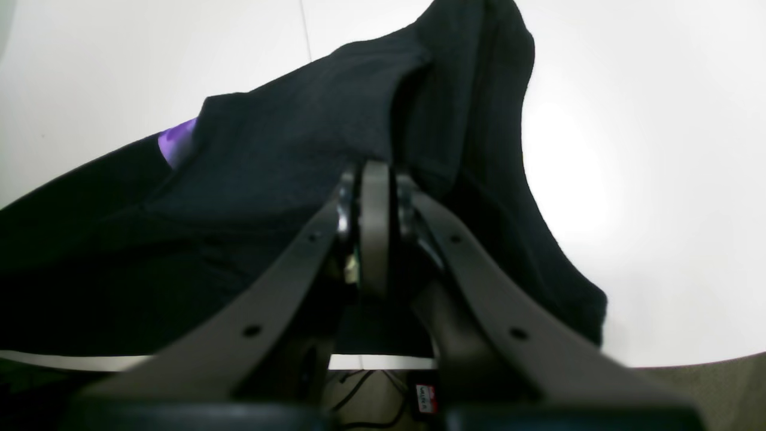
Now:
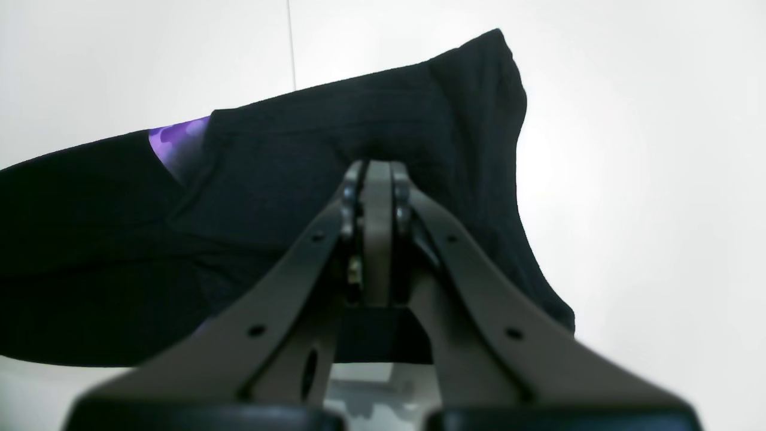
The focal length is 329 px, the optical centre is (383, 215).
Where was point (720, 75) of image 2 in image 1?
out of view
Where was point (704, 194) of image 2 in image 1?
out of view
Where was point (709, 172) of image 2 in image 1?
out of view
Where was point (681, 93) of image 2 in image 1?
out of view
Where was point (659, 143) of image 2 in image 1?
out of view
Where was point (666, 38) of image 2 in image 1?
out of view
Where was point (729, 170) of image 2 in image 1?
out of view
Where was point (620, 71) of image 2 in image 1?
out of view
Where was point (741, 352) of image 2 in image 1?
out of view
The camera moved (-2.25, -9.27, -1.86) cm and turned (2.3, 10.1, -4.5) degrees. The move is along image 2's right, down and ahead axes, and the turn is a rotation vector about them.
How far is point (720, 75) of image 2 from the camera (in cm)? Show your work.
Match in image 1: out of view, so can't triangulate
Depth by eye ≈ 20.4 cm
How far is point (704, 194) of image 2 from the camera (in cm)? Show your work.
Match in image 1: out of view, so can't triangulate
Depth by eye ≈ 20.2 cm
